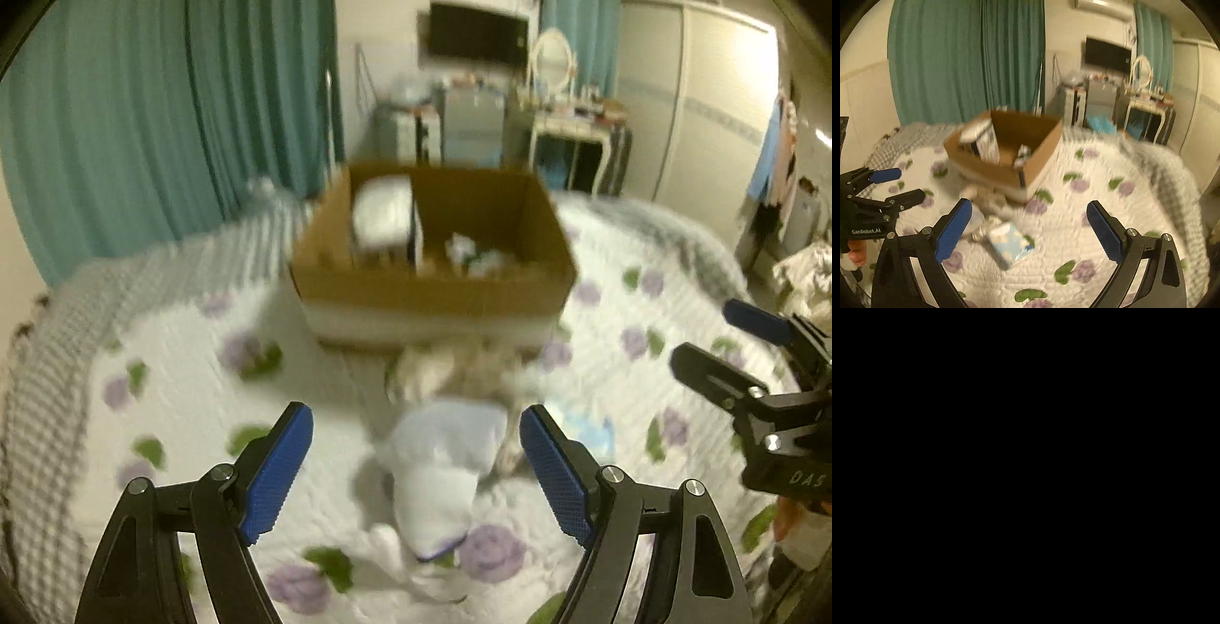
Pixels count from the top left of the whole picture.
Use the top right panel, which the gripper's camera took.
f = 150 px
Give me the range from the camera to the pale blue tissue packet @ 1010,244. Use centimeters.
19.4 cm

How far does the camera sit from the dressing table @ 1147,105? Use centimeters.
140.0 cm

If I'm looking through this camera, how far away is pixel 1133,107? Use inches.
63.9 in

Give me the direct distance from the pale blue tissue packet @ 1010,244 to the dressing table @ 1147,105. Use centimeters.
220.3 cm

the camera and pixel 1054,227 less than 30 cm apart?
Yes

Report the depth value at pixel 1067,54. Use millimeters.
1598 mm

